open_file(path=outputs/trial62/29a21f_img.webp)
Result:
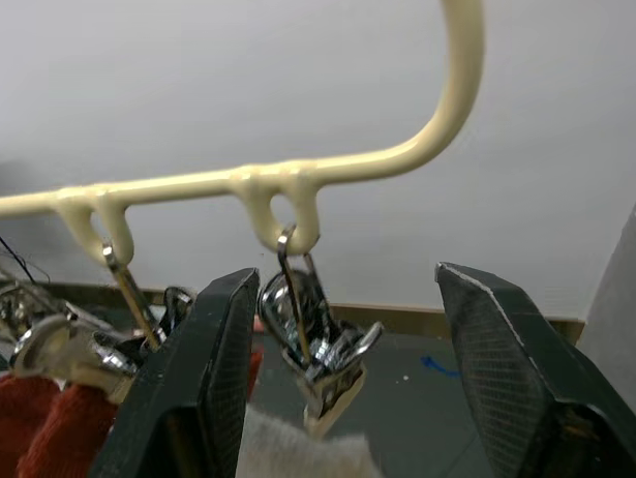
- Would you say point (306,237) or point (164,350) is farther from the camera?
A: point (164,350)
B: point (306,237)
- B
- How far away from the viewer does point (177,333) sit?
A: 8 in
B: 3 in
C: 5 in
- B
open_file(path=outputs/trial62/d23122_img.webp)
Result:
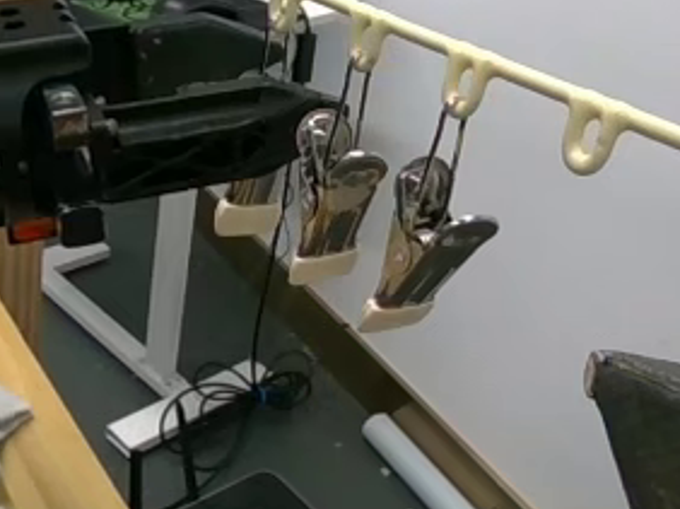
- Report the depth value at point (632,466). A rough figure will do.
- 4 in
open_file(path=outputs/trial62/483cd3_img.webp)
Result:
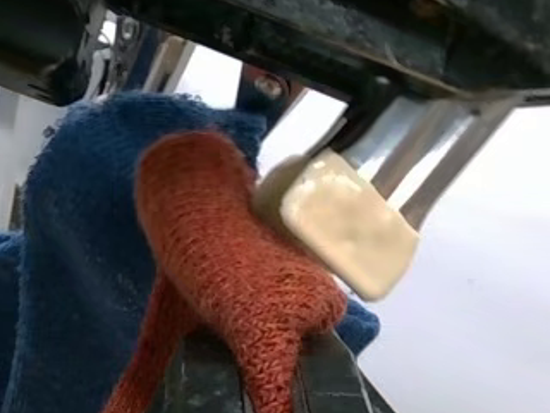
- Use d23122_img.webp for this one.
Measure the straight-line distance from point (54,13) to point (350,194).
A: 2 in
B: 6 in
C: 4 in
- C
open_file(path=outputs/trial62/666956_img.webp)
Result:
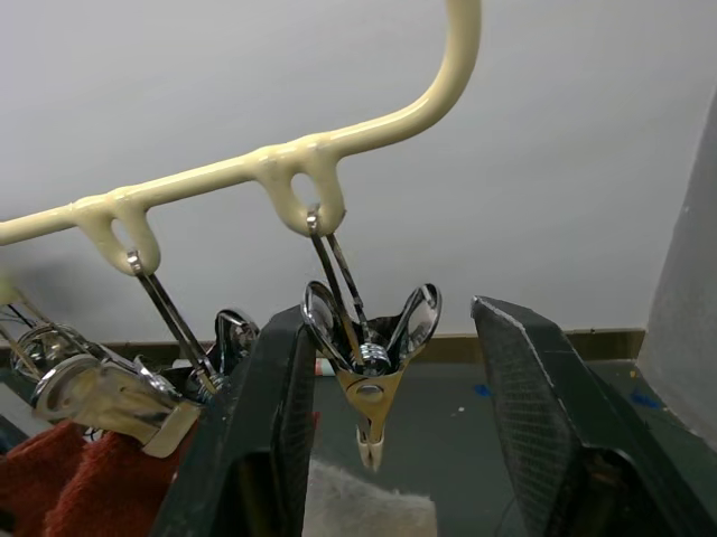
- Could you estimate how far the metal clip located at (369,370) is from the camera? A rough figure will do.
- 4 in
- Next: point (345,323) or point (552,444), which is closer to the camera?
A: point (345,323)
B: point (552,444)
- B
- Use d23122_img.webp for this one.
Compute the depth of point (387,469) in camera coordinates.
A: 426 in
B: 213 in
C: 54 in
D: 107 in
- C
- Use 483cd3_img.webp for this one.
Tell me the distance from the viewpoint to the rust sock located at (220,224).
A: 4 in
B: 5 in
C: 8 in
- A
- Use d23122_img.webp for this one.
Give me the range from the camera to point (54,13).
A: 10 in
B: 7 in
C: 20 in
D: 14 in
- A
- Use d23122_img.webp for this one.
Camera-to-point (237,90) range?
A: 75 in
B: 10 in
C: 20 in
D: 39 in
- B
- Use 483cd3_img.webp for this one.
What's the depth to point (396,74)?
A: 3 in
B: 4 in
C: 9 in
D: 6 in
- B
